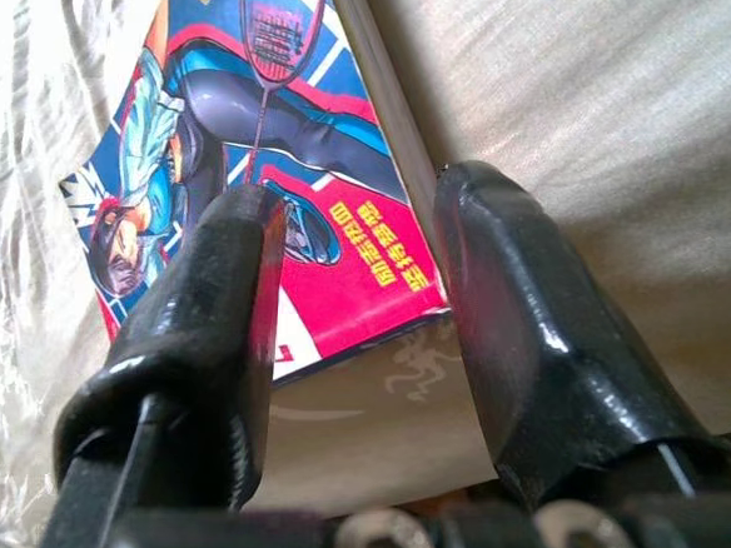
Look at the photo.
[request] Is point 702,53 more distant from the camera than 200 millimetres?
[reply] No
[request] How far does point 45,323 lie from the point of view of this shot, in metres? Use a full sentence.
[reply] The z-distance from the camera to point 45,323 is 0.346 metres.
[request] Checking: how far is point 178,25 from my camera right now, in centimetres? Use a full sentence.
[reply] The distance from the camera to point 178,25 is 18.5 centimetres.
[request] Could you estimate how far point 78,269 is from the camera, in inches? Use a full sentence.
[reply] Looking through the camera, point 78,269 is about 11.3 inches away.
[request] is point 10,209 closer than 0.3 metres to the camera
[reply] No
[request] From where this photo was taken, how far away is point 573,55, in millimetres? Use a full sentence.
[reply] From the viewpoint of this photo, point 573,55 is 112 millimetres away.
